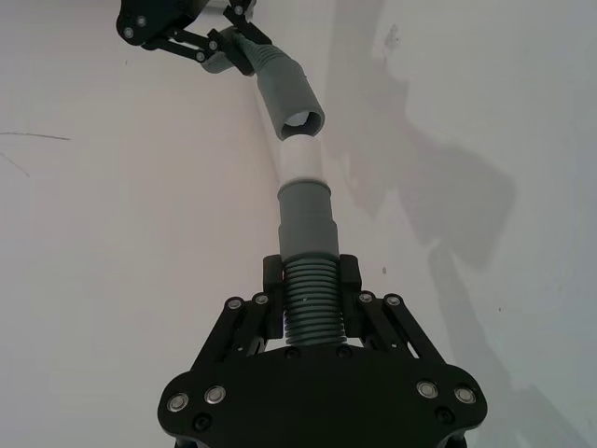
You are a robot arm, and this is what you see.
Where along the depth axis is pixel column 518, row 417, counting from the camera?
Answer: 199 mm
Need the closer of pixel column 366, row 384 and pixel column 556, row 286 to the camera.
Answer: pixel column 366, row 384
Depth reading at pixel column 76, row 289?
Answer: 489 mm
Less than 300 mm from the camera: is that where pixel column 13, row 337 is? (yes/no)
Answer: no
Out of pixel column 374, row 96 and pixel column 44, row 89, which one is the farther away?
Answer: pixel column 44, row 89
